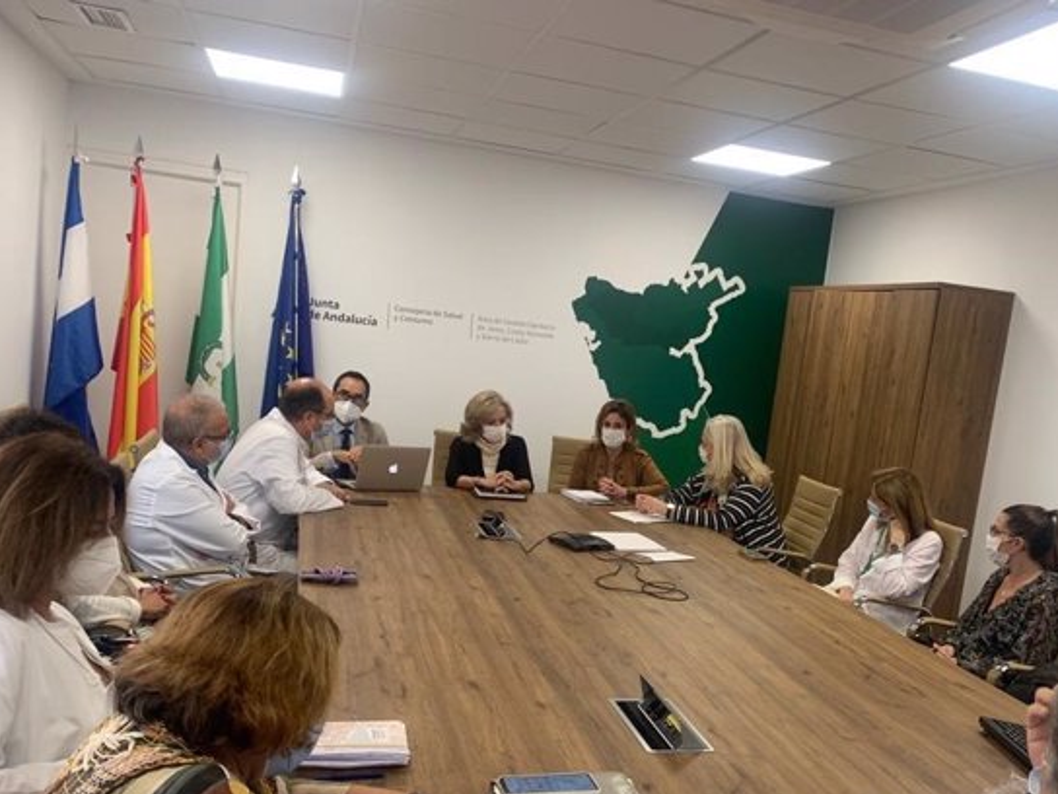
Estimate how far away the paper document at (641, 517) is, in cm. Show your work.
Endpoints: (609, 513), (666, 521)
Actual size ~ 28.9 cm
Apparent size = sqrt((666 - 609)**2 + (521 - 513)**2) = 58 px
Focal length ~ 930 px
Depth = focal length * actual size / apparent size = 930 * 28.9 / 58 = 463.4 cm
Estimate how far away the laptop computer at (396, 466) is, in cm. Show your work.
Endpoints: (355, 466), (428, 469)
Actual size ~ 35.0 cm
Apparent size = sqrt((428 - 355)**2 + (469 - 466)**2) = 73 px
Depth = focal length * actual size / apparent size = 930 * 35.0 / 73 = 445.9 cm
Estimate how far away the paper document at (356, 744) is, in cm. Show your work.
Endpoints: (303, 758), (411, 754)
Actual size ~ 20.4 cm
Apparent size = sqrt((411 - 303)**2 + (758 - 754)**2) = 108 px
Depth = focal length * actual size / apparent size = 930 * 20.4 / 108 = 175.7 cm
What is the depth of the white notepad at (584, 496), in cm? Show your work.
Endpoints: (560, 494), (613, 501)
Actual size ~ 28.3 cm
Apparent size = sqrt((613 - 560)**2 + (501 - 494)**2) = 53 px
Depth = focal length * actual size / apparent size = 930 * 28.3 / 53 = 496.6 cm
